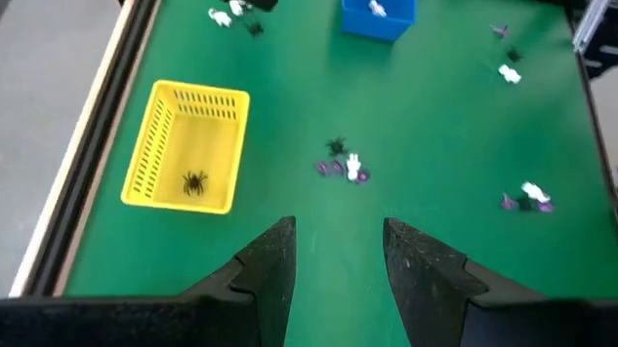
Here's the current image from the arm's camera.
Input: Which one is closer up, the spot at (20, 90) or the spot at (464, 203)?
Output: Between the spot at (464, 203) and the spot at (20, 90), the nearer to the camera turns out to be the spot at (464, 203).
Input: Which one is closer up, the spot at (437, 22) or the spot at (96, 24)?
Output: Between the spot at (96, 24) and the spot at (437, 22), the nearer to the camera turns out to be the spot at (437, 22).
Input: Which one is closer up, the spot at (544, 186) or the spot at (78, 45)?
Output: Between the spot at (78, 45) and the spot at (544, 186), the nearer to the camera turns out to be the spot at (544, 186).
Input: For this image, determine the depth of the spot at (33, 75). In cm, please.
Output: The camera's distance to the spot at (33, 75) comes out to 131 centimeters.
Input: how far the spot at (464, 203) from the spot at (33, 75)
In cm, please.
Output: A straight line from the spot at (464, 203) to the spot at (33, 75) would be 167 centimeters long.
Input: I need the actual distance from the spot at (437, 22) to the spot at (96, 24), not the on-screen one. In cm, please.
Output: The Euclidean distance from the spot at (437, 22) to the spot at (96, 24) measures 152 centimeters.
